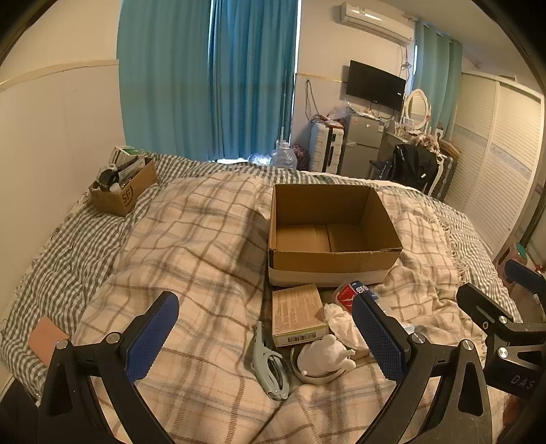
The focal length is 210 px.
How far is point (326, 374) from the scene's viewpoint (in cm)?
20.0

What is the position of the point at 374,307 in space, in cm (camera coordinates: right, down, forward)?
(5.0, 3.6, 8.6)

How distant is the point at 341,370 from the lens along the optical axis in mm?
198

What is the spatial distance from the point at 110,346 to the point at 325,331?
231mm

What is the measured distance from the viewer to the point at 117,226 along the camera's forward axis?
36.5 centimetres

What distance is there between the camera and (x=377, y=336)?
0.075 meters

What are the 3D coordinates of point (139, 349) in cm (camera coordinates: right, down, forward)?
(-5.1, 4.7, 6.1)

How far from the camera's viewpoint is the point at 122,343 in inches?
2.25

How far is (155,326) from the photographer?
76 mm

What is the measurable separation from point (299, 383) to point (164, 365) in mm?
159

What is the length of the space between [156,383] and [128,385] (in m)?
0.170

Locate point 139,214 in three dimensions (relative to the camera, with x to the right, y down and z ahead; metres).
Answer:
(-0.283, -0.035, 0.396)

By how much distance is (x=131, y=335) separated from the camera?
6.2 cm

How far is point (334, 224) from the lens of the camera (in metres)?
0.420

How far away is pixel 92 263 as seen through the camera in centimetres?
29.9
